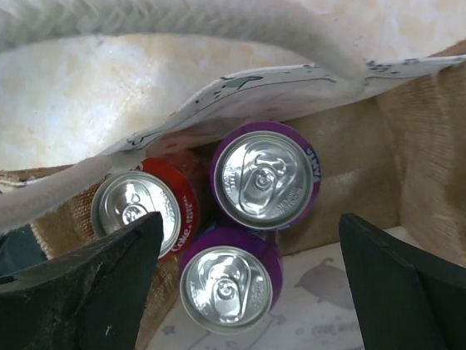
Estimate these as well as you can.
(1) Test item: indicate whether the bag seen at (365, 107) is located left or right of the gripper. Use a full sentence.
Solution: Relative to the gripper, the bag seen at (365, 107) is on the right.
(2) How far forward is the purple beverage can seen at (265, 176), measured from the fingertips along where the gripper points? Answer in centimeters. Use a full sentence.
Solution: Along the gripper's pointing direction, the purple beverage can seen at (265, 176) lies ahead of the fingertips by 3.3 cm.
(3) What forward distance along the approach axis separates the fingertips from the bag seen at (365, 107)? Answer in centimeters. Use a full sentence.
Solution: Projected onto the approach axis, the distance from the fingertips to the bag seen at (365, 107) comes to 14.2 cm.
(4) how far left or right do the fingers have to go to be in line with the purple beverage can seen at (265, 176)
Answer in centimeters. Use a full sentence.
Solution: To line the gripper up with the purple beverage can seen at (265, 176), it needs to move 0.7 cm right.
